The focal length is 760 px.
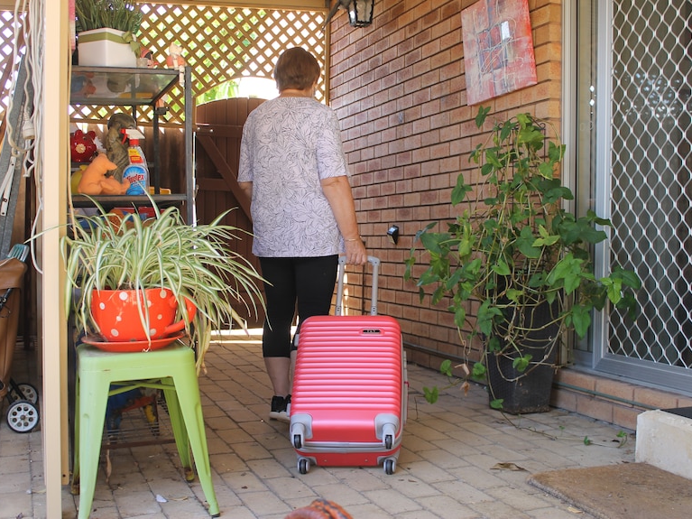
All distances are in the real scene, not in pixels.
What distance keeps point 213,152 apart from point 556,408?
386cm

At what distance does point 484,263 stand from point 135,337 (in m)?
1.95

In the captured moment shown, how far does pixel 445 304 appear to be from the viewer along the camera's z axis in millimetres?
4565

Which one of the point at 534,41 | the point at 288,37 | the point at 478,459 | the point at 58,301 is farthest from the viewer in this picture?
the point at 288,37

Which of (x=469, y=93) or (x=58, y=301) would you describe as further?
(x=469, y=93)

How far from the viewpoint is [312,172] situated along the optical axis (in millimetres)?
3168

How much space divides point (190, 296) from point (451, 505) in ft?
3.46

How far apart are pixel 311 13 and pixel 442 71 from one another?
2.59 m

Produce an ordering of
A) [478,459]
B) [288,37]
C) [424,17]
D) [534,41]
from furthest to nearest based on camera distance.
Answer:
[288,37] > [424,17] > [534,41] > [478,459]

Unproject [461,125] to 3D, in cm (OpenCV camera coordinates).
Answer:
(66, -77, 435)

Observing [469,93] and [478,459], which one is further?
[469,93]

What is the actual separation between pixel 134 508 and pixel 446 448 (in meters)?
1.25

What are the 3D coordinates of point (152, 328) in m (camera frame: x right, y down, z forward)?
(-0.57, 0.20, 2.23)

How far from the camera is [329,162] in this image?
3.12m

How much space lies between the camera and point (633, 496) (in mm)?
2382

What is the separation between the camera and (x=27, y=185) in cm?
437

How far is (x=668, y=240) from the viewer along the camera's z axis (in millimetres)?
3202

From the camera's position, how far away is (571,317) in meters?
3.25

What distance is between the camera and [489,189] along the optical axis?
161 inches

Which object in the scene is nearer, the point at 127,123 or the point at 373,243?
the point at 127,123

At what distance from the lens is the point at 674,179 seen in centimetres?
316

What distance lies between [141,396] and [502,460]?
1372mm

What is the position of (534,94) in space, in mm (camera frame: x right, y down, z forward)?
(923, -808, 3720)
